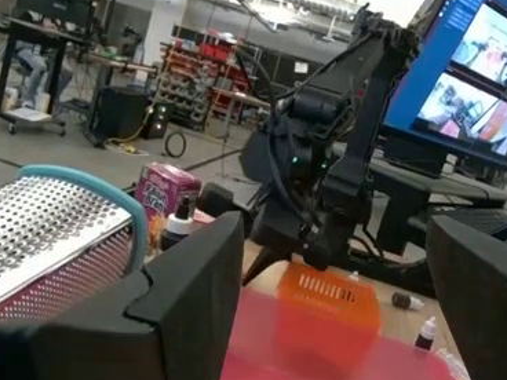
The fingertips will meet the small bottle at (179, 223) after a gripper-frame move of 0.141 m to the left, 0.186 m down and 0.343 m forward.
